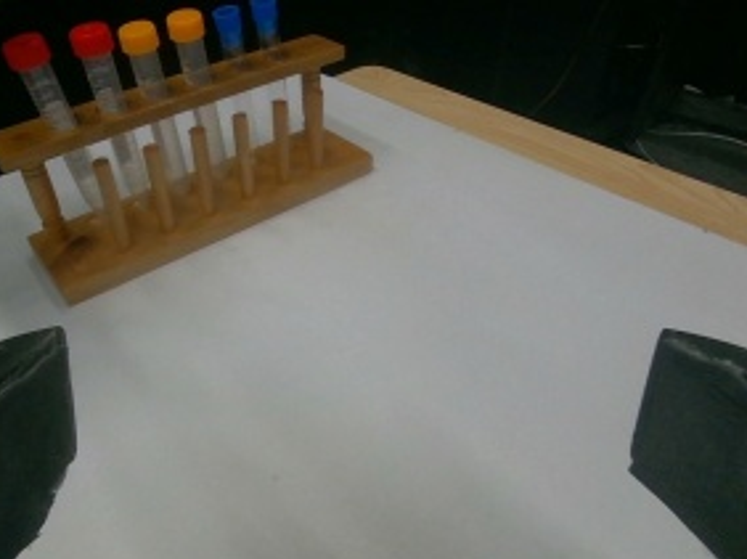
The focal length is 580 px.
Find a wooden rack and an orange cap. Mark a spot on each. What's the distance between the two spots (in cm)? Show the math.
Wooden rack: pixel (101, 247), depth ≈ 35.7 cm
Orange cap: pixel (139, 41), depth ≈ 31.7 cm
Difference across the image ≈ 11.5 cm
Depth difference = 35.7 - 31.7 = 4.0 cm
Total distance = sqrt(difference across the image^2 + depth difference^2) = sqrt(11.5^2 + 4.0^2) = 12.2 cm
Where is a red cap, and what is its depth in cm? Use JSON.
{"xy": [88, 35], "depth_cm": 29.8}
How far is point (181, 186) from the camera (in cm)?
39.3
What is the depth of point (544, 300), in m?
0.32
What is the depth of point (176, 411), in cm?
28.0
